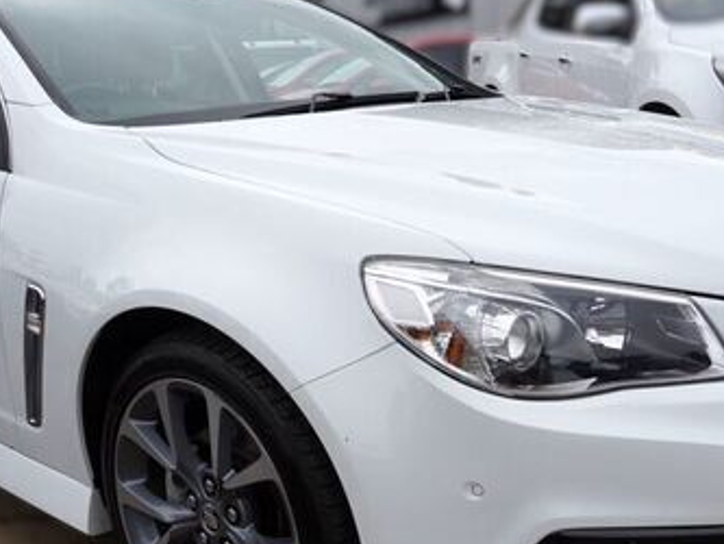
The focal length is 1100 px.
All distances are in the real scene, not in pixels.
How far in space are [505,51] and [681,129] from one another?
1.31 m

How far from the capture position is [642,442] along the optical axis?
1.72 m

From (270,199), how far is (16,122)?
811 mm

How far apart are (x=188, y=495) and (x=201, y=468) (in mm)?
98

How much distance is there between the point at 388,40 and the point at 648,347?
204cm

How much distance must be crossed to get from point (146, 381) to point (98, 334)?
0.15 metres

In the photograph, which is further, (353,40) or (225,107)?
(353,40)

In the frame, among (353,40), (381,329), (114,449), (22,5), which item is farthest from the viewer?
(353,40)

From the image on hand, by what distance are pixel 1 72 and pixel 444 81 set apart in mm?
1325

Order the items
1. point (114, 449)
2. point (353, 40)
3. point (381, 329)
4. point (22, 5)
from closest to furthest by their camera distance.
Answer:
point (381, 329), point (114, 449), point (22, 5), point (353, 40)

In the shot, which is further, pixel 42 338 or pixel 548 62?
pixel 548 62

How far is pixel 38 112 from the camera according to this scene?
2.46 meters

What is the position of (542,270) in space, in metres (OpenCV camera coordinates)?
(0.29, 0.00, 1.80)

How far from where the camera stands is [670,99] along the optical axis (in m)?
3.99

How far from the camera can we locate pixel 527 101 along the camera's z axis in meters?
3.18

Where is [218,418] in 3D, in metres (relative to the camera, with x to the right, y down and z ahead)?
(-0.27, 0.28, 2.04)

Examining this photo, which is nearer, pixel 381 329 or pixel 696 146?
pixel 381 329

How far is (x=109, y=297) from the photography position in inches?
84.9

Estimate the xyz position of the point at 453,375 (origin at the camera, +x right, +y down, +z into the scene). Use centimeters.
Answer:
(15, 16, 175)

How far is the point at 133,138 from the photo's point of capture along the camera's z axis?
2.32 metres

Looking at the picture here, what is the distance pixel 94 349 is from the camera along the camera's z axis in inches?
88.8

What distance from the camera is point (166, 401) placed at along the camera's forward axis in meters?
2.15

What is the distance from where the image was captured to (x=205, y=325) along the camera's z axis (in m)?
2.05
